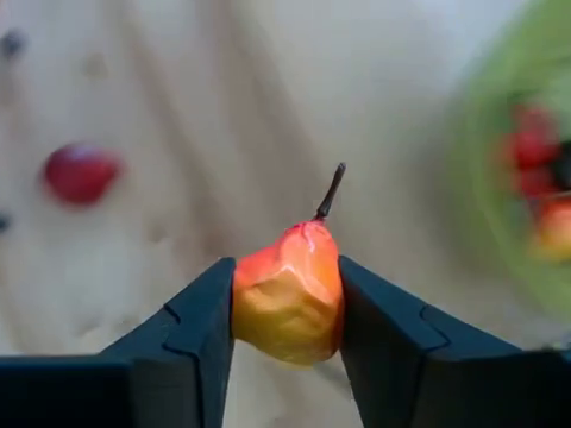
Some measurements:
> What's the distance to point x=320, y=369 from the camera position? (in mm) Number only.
333
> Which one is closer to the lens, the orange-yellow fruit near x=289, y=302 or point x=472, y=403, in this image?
point x=472, y=403
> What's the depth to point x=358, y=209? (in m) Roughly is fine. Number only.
0.36
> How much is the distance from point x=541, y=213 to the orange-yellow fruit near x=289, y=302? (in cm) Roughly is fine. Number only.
16
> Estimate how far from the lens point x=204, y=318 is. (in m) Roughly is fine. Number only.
0.07
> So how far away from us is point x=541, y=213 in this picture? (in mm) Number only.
195
